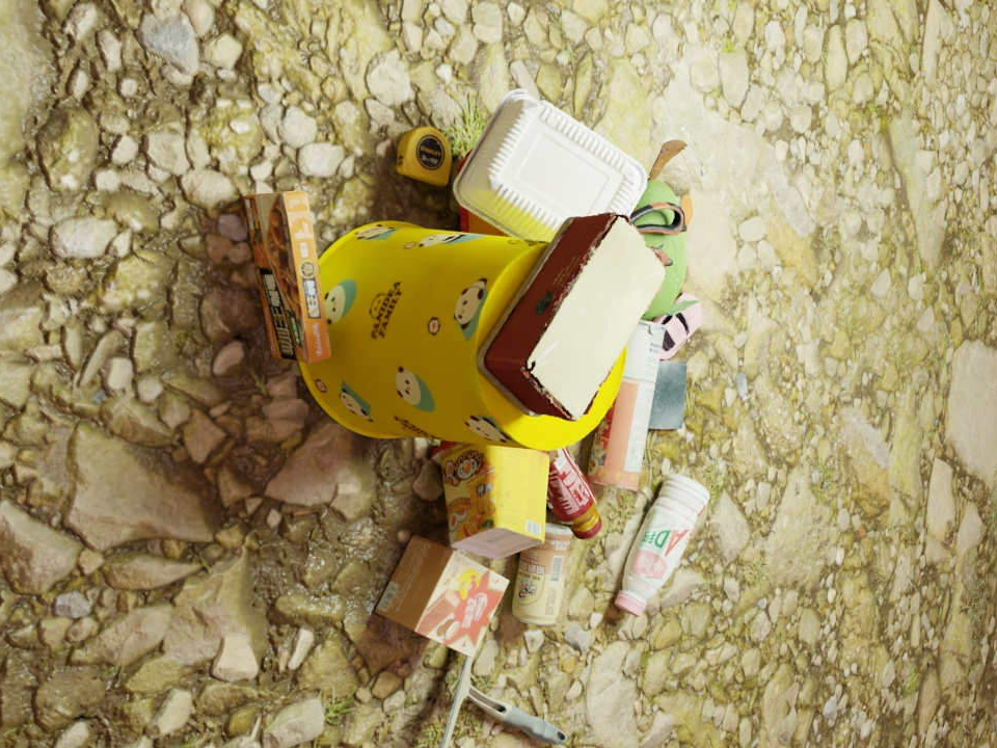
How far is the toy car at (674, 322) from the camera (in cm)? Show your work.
Opposite edges: (703, 314), (659, 357)
True span ≈ 8.4 cm
Span in pixels = sqrt((703 - 659)^2 + (357 - 314)^2) = 62 px
Focal length ≈ 950 px
Distance = focal length * true span / span in pixels = 950 * 8.4 / 62 = 128.7 cm
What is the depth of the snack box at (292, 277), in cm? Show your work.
Opposite edges: (275, 192), (301, 362)
True span ≈ 15.8 cm
Span in pixels = sqrt((301 - 275)^2 + (362 - 192)^2) = 172 px
Distance = focal length * true span / span in pixels = 950 * 15.8 / 172 = 87.3 cm
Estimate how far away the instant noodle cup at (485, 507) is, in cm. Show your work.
Opposite edges: (491, 445), (491, 559)
True span ≈ 12.3 cm
Span in pixels = 559 - 445 = 114 px
Distance = focal length * true span / span in pixels = 950 * 12.3 / 114 = 102.5 cm
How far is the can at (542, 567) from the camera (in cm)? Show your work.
Opposite edges: (550, 522), (533, 624)
True span ≈ 12.5 cm
Span in pixels = sqrt((550 - 533)^2 + (624 - 522)^2) = 103 px
Distance = focal length * true span / span in pixels = 950 * 12.5 / 103 = 115.3 cm
